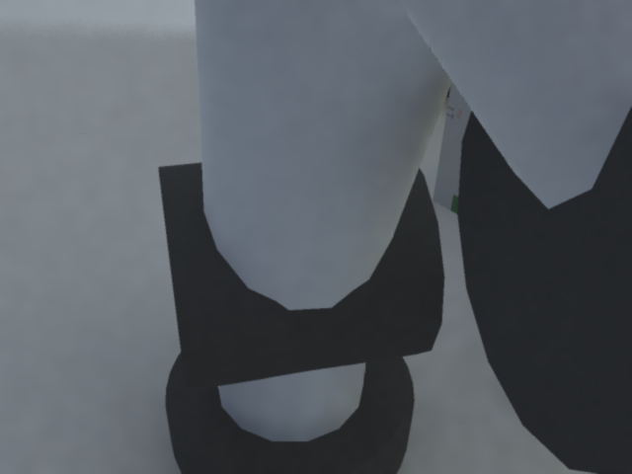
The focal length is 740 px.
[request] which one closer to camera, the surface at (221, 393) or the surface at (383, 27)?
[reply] surface at (383, 27)
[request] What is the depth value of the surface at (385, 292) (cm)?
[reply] 28
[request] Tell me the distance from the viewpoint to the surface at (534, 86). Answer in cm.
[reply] 13
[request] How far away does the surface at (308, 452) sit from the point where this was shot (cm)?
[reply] 34
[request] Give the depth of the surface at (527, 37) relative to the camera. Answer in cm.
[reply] 13
